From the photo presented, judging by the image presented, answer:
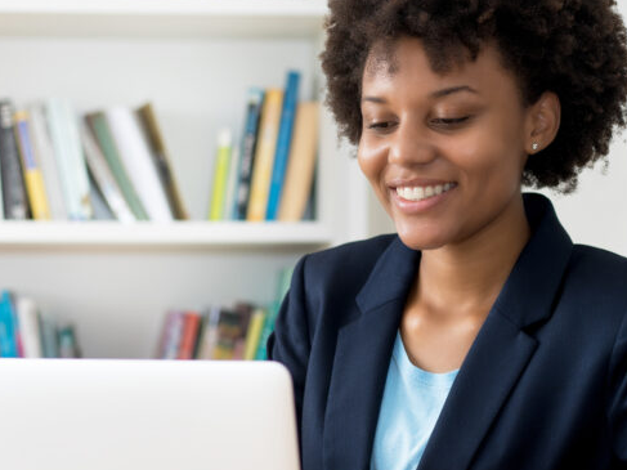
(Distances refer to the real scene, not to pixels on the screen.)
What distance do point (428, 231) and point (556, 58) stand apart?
284mm

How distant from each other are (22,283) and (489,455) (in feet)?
5.69

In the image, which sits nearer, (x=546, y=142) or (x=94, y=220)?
(x=546, y=142)

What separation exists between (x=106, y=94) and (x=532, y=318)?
67.0 inches

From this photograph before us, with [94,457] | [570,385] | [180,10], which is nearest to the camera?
[94,457]

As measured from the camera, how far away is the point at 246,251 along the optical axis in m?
3.10

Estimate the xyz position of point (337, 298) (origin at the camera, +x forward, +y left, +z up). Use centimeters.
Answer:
(183, -3, -9)

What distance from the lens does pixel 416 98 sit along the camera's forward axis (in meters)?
1.68

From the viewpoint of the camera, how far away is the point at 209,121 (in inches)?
123

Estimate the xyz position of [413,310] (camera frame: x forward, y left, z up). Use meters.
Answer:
(1.84, -0.14, -0.10)

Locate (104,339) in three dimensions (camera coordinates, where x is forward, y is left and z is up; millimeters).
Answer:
(3058, 470, -235)

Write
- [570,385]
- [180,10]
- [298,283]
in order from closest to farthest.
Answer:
[570,385] < [298,283] < [180,10]

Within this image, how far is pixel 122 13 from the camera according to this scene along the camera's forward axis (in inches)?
112

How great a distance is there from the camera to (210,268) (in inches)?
122

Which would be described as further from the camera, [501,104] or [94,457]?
[501,104]

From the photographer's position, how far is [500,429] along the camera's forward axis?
1566mm

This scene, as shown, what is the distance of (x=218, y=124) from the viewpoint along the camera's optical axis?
3.11 metres

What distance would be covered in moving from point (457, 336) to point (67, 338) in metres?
1.37

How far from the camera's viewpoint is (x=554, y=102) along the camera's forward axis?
182 centimetres

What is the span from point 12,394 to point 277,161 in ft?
5.98

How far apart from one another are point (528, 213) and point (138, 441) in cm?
89

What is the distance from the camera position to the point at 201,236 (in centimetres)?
282

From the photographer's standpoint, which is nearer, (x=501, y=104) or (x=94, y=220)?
(x=501, y=104)
